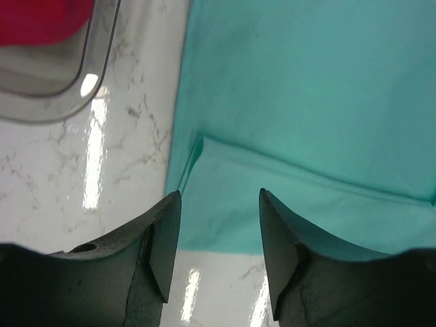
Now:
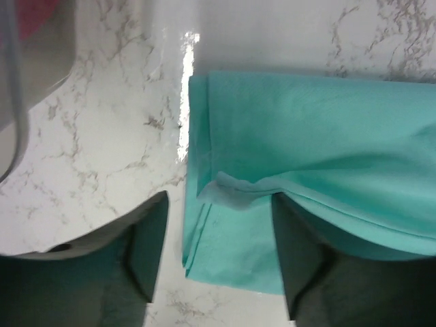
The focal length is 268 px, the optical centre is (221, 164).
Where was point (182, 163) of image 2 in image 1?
[151, 145]
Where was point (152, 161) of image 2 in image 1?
[128, 143]
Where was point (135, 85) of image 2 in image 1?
[122, 85]
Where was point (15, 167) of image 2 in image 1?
out of view
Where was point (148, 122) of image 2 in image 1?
[128, 113]
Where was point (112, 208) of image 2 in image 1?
[86, 188]
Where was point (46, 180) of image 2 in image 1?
[26, 165]
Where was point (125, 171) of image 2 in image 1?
[104, 152]
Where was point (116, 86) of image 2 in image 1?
[107, 85]
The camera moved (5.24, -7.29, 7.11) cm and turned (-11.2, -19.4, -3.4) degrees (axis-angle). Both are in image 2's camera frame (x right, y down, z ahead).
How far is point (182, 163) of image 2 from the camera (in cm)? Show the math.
Same point in image 1: (151, 145)
Lens distortion: small
Corrected for the turn = (151, 145) rotated by (11.2, 19.4, 3.4) degrees = (246, 90)
Disparity in y = 90 − 163 = -73 px
Pixels from centre = 90 − 164 = -74 px
Depth = (focal length × move down − pixels from centre × move ahead) / disparity = (268 × (-7.29) − (-74) × 7.11) / (-73) = (-1953.72 − (-526.14)) / (-73) = -1427.58 / (-73) = 19.6 cm
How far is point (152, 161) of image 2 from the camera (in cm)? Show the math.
Same point in image 1: (128, 143)
Lens distortion: small
Corrected for the turn = (128, 143) rotated by (11.2, 19.4, 3.4) degrees = (224, 88)
Disparity in y = 88 − 161 = -73 px
Pixels from centre = 88 − 164 = -76 px
Depth = (focal length × move down − pixels from centre × move ahead) / disparity = (268 × (-7.29) − (-76) × 7.11) / (-73) = (-1953.72 − (-540.36)) / (-73) = -1413.36 / (-73) = 19.4 cm
